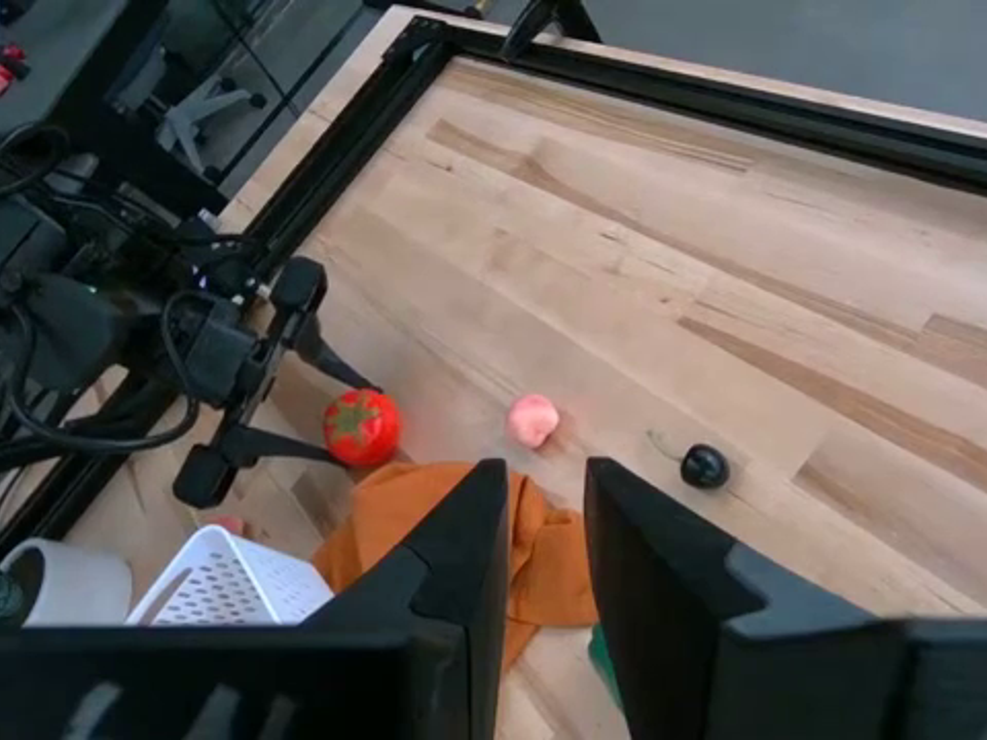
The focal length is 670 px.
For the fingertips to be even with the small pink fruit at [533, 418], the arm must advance 28 cm.
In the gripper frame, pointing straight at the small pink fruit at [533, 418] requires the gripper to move down.
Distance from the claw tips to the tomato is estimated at 38 cm.
